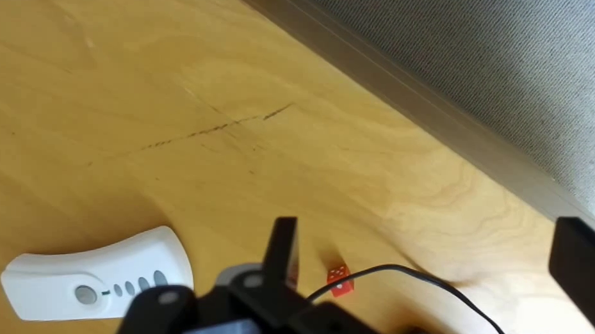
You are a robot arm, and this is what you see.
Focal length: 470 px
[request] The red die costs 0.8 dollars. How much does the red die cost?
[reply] 0.8 dollars
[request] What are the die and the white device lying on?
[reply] They are lying on a light, yellowish wooden surface with visible grain.
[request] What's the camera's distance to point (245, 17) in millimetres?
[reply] 289 mm.
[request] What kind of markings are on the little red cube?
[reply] White dots
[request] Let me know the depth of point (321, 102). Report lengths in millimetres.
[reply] 300 mm.
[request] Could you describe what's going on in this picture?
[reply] A black gripper reaches in from the bottom edge, close to a small red die and a thin black cord. A white device with grey buttons lies at the lower left on a wooden surface. Greyish ribbed fabric fills the upper right corner.
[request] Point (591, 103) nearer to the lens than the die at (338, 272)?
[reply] No.
